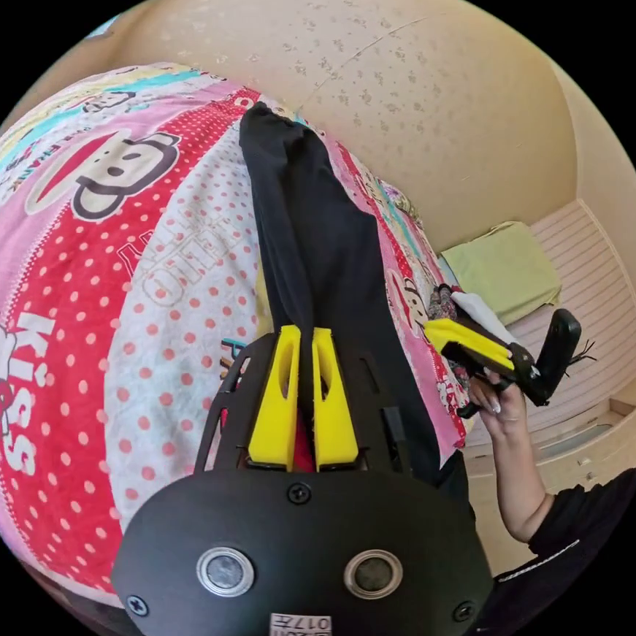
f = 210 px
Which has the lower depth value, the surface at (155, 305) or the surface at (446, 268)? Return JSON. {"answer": "surface at (155, 305)"}
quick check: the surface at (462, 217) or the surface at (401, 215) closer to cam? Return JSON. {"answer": "surface at (401, 215)"}
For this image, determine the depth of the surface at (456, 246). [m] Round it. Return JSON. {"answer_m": 1.9}
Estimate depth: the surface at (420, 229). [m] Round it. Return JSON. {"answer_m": 1.4}
